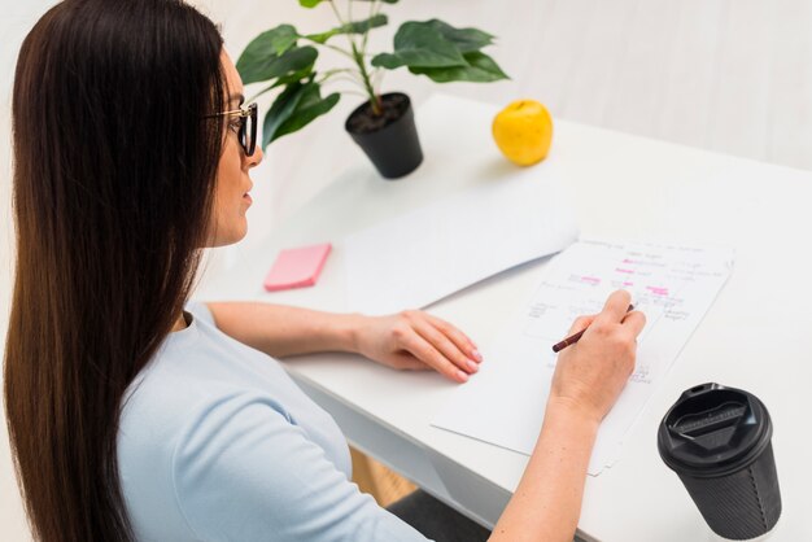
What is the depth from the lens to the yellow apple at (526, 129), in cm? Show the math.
Edges: (522, 99), (522, 167)
Actual size across the line of sight ≈ 10.9 cm
Size in pixels = 167 − 99 = 68 px
Focal length ≈ 860 px
Distance from the camera = focal length × actual size ÷ size in pixels = 860 × 10.9 ÷ 68 = 137.9 cm
